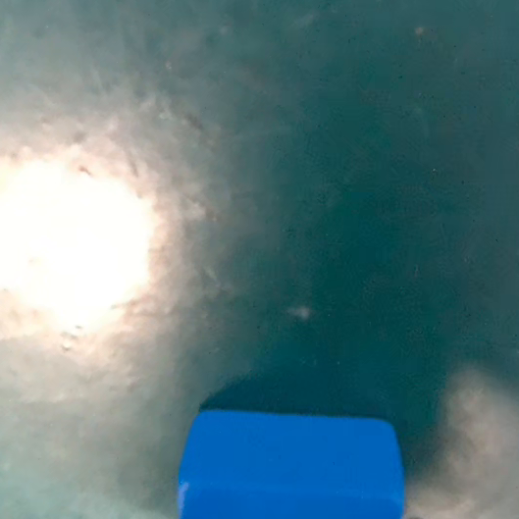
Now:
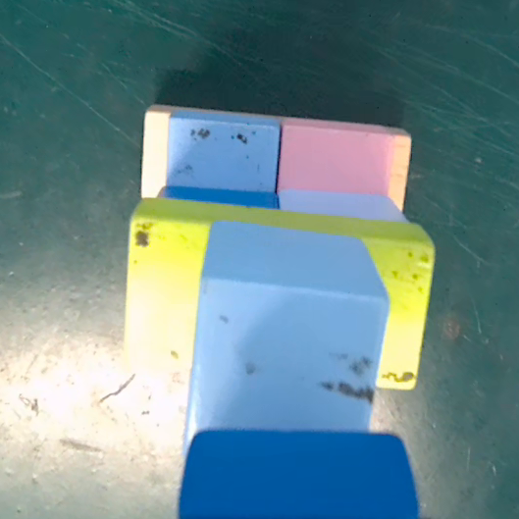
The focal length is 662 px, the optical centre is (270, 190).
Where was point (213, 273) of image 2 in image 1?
moved
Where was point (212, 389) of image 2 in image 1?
moved
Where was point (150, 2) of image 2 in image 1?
out of view
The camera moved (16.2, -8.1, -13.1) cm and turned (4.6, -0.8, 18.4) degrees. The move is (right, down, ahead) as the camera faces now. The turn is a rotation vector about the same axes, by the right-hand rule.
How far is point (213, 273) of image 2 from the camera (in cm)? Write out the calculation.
Match in image 1: it moved, so can't triangulate
Depth ≈ 10.2 cm
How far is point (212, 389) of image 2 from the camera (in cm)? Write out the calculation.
Match in image 1: it moved, so can't triangulate
Depth ≈ 10.2 cm
